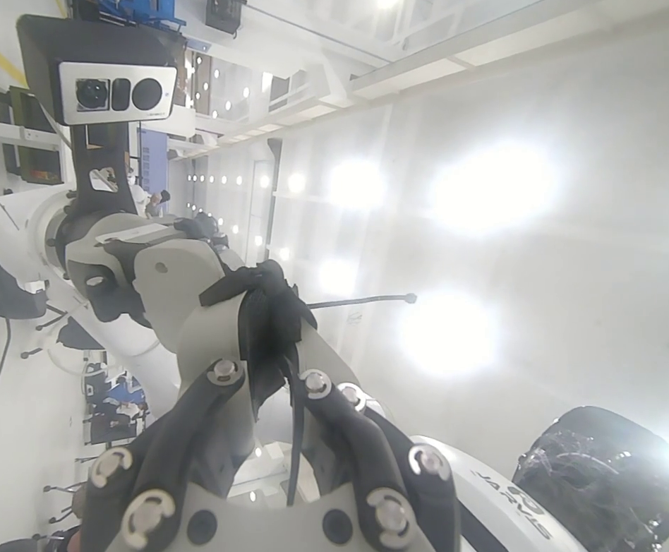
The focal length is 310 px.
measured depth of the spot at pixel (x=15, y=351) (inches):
74.8
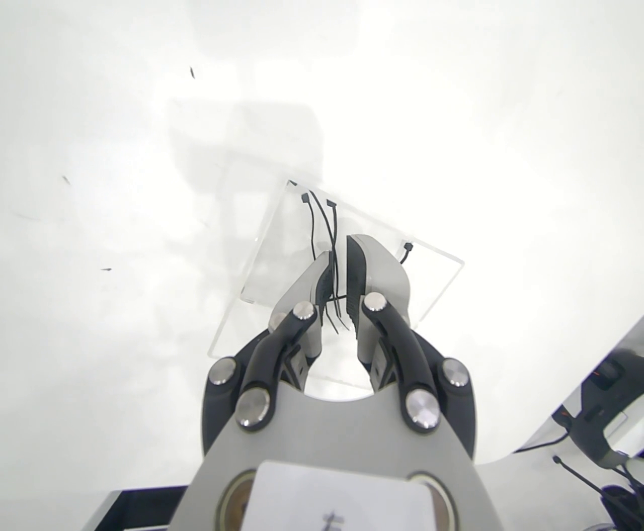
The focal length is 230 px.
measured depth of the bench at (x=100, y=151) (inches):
4.1
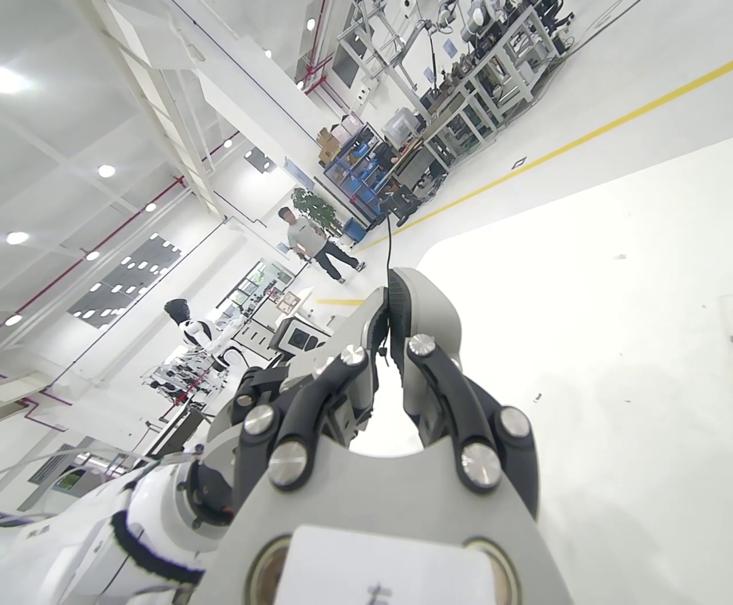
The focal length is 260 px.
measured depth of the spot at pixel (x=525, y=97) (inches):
123.1
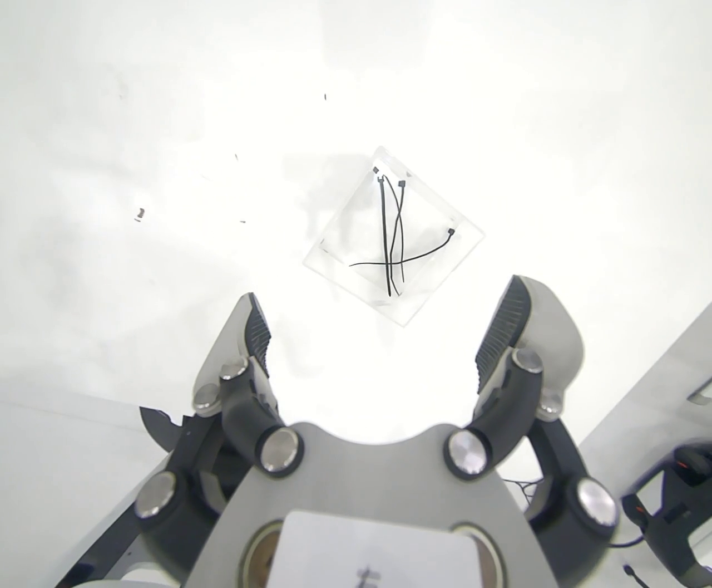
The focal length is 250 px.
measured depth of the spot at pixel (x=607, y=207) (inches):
8.2
